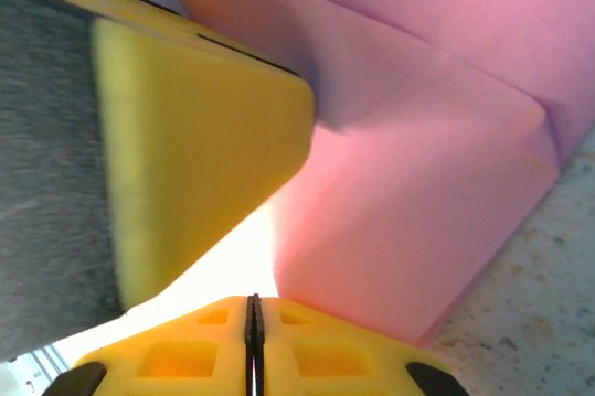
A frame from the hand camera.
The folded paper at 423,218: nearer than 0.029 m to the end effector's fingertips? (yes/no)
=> No
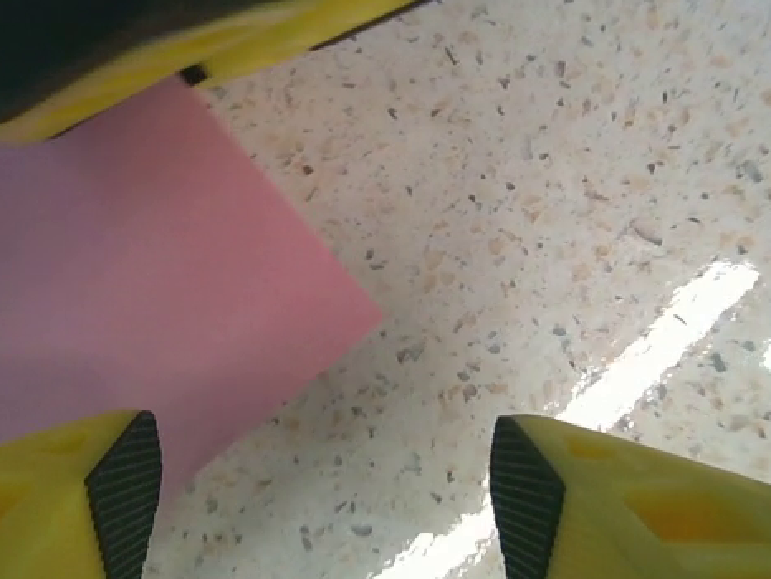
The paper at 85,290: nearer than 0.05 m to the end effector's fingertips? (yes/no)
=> No
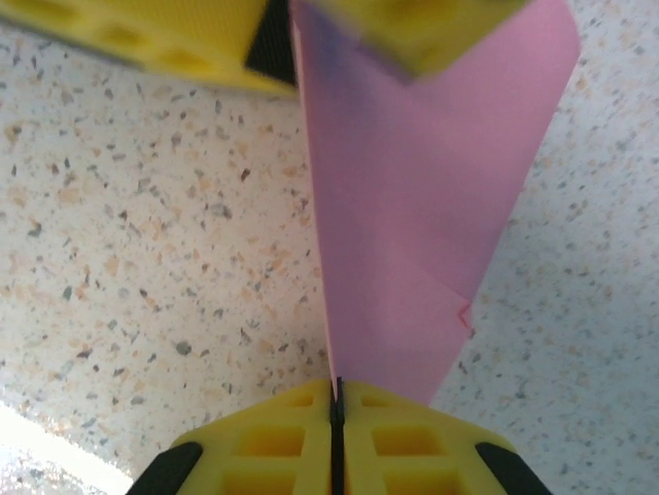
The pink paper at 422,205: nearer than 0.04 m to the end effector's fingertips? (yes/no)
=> No
